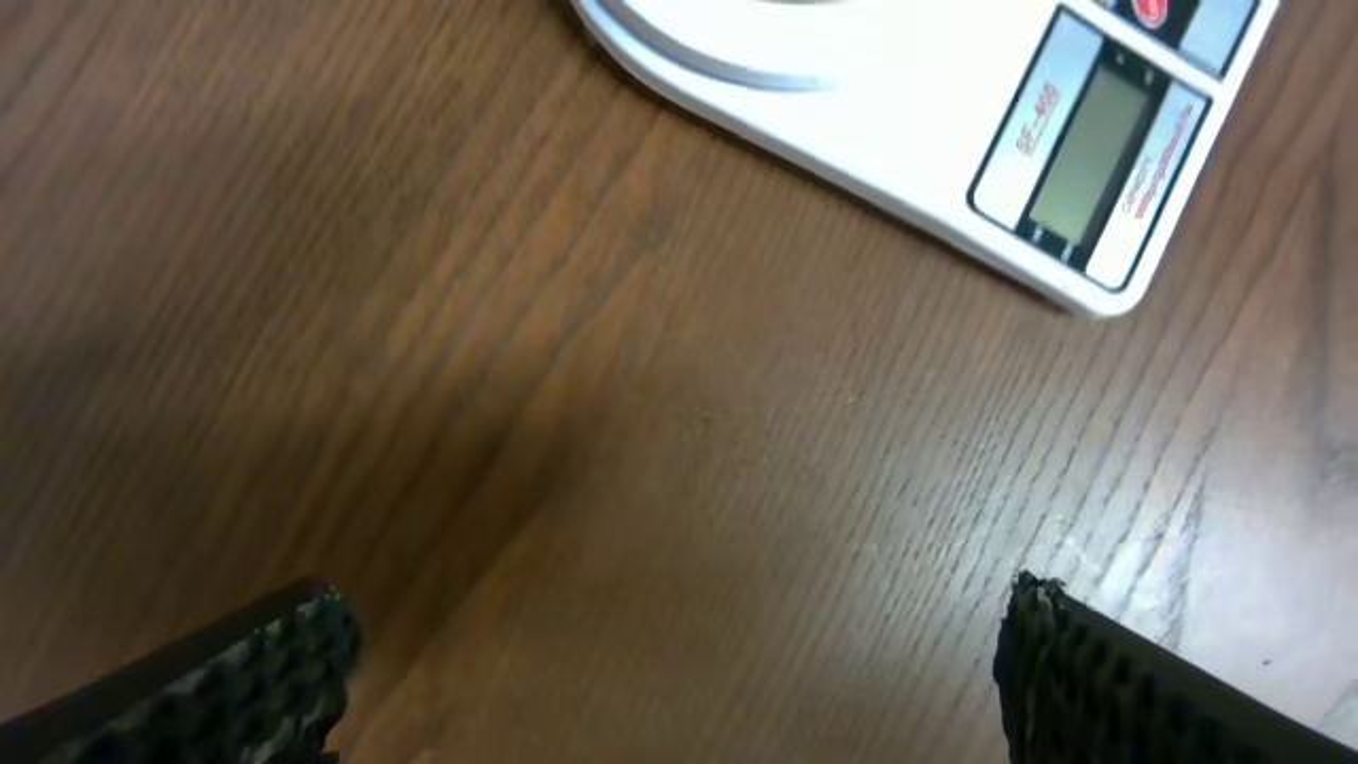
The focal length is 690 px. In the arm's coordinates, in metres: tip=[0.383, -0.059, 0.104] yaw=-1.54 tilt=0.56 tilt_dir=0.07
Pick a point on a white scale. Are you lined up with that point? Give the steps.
White scale: pixel (1015, 117)
Spot straight below the gripper: (689, 535)
Gap right in the image: about 0.094 m
Gap up in the image: about 0.122 m
Image right, in the arm's axes = (cos(yaw), sin(yaw)) = (cos(-1.54), sin(-1.54)) = (0.031, -1.000)
Image up, in the arm's axes = (-sin(yaw), cos(yaw)) = (1.000, 0.031)
Move = gap right * image right + gap up * image up = 0.094 * (0.031, -1.000) + 0.122 * (1.000, 0.031) = (0.125, -0.090) m
Goal = tip + move = (0.383, -0.059) + (0.125, -0.090) = (0.508, -0.149) m
Distance to move = sqrt(0.125^2 + (-0.090)^2) = 0.154 m
Lined up (within 0.02 m)? 0.154 >= 0.02, so no
